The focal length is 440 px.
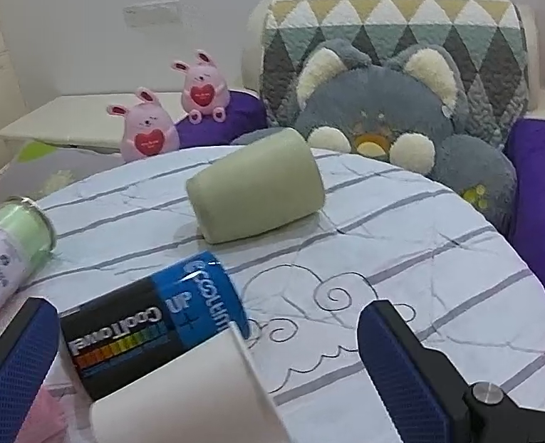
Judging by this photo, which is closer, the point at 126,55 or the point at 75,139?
the point at 75,139

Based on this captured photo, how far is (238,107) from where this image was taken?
1.031 metres

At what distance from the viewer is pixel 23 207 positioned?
351 millimetres

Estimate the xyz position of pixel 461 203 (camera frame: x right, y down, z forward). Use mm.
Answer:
(180, -14, 391)

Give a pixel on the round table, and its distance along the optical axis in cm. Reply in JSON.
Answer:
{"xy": [464, 265], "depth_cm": 32.0}

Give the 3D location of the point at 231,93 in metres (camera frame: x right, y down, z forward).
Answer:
(-0.100, -0.321, 1.074)

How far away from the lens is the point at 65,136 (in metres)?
1.329

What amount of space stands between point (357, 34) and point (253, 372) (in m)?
0.957

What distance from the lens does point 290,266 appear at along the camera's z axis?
0.347 meters

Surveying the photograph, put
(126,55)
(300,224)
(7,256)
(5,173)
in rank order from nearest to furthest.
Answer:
(7,256) → (300,224) → (5,173) → (126,55)

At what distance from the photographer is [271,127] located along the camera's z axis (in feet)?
3.276

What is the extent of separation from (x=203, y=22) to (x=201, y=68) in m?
0.460

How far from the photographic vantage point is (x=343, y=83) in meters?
0.904

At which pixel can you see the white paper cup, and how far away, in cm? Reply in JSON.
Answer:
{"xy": [188, 418], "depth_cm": 18.6}

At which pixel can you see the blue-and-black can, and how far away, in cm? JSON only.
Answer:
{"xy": [152, 322], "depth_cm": 24.0}

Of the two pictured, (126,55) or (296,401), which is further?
(126,55)

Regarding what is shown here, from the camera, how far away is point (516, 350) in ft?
0.815

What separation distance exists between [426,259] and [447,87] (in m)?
0.645

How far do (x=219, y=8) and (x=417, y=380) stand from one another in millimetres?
1373

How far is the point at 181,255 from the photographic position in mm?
372
